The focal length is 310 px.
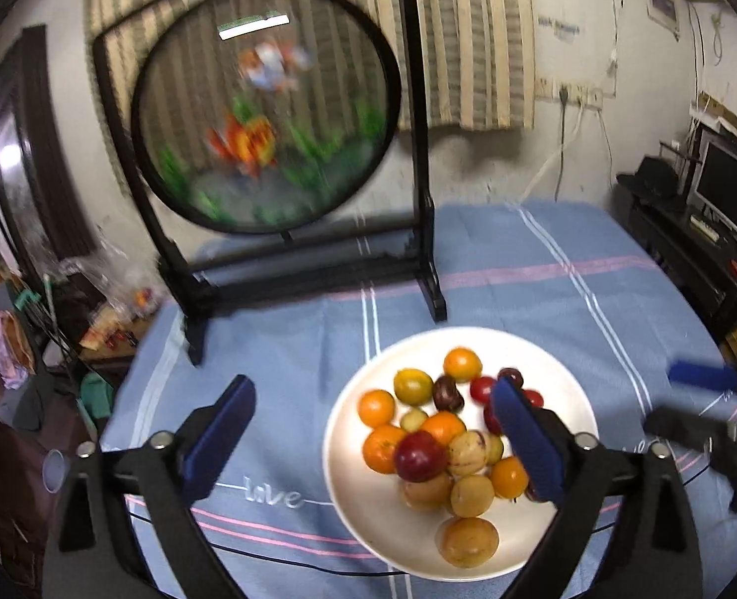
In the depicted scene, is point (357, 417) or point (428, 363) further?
point (428, 363)

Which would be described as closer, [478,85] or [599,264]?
[599,264]

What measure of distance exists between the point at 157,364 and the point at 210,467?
393mm

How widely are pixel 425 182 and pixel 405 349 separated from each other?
18.9 centimetres

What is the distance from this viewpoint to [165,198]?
0.941ft

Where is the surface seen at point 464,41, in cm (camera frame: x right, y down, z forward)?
(24.6, -66.0, 54.5)

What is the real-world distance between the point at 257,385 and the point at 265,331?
0.09 meters

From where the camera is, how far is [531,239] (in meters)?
0.45

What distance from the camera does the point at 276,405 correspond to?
0.31m

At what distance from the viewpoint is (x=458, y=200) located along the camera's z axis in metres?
1.04

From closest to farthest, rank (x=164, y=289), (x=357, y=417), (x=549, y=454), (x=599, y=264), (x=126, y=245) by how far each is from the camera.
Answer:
1. (x=549, y=454)
2. (x=357, y=417)
3. (x=599, y=264)
4. (x=164, y=289)
5. (x=126, y=245)

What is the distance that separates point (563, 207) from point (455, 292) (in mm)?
354

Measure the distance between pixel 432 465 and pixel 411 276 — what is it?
297mm

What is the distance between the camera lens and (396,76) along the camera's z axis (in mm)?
246

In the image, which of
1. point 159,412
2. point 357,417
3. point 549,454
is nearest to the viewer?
point 549,454

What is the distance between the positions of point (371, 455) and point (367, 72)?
354 millimetres

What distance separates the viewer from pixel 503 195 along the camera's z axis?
1.02 metres

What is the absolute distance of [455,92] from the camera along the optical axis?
696mm

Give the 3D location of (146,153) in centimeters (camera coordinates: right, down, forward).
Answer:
(-25.2, -16.3, 24.8)

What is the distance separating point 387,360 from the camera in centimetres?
31.1

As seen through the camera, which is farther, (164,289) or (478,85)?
(164,289)

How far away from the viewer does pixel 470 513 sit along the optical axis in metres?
0.19

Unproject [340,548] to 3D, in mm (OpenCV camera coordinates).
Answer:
(-25, 216, 199)
